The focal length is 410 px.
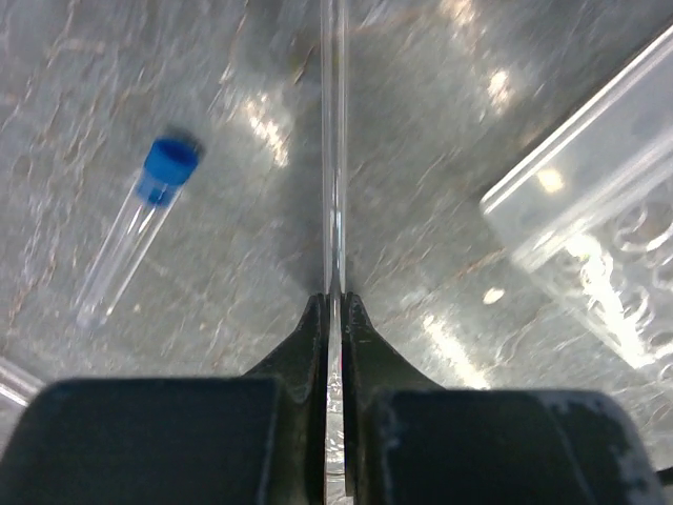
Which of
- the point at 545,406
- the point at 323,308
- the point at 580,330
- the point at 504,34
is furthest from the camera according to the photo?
the point at 580,330

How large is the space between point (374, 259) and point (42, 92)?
0.369ft

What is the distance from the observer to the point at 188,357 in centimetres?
17.3

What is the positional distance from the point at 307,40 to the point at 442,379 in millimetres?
139

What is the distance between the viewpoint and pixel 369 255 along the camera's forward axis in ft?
0.472

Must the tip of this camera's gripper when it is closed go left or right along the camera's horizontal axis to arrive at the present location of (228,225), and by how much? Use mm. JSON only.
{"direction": "left", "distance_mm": 37}

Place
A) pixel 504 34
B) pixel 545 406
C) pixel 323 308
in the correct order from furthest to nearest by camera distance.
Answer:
1. pixel 323 308
2. pixel 504 34
3. pixel 545 406

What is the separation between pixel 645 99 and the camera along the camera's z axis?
0.114 m

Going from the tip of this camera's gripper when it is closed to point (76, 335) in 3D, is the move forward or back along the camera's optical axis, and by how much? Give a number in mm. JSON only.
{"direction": "forward", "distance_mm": 19}

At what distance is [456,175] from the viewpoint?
12.8 cm

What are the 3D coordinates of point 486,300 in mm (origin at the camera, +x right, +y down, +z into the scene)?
(53, 17, 153)

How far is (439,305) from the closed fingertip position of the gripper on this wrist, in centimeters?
3.8

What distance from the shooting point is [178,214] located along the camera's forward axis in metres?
0.137

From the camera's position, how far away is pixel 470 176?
5.03 inches

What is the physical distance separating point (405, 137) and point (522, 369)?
11.2 cm

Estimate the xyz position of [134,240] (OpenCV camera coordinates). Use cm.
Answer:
(-7.3, -0.5, 14.3)

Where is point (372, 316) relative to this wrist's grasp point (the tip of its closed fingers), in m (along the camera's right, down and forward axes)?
(0.013, 0.005, 0.009)

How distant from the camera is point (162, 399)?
0.033 meters

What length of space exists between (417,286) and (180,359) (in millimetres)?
104

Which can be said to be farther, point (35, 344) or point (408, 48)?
point (35, 344)

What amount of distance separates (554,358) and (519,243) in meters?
0.061

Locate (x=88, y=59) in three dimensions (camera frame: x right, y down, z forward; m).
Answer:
(-0.070, -0.054, 0.113)

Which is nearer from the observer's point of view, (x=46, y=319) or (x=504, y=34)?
(x=504, y=34)

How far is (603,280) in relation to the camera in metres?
0.146

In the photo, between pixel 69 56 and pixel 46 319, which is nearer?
pixel 69 56

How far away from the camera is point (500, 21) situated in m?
0.105

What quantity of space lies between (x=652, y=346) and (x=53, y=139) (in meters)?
0.228
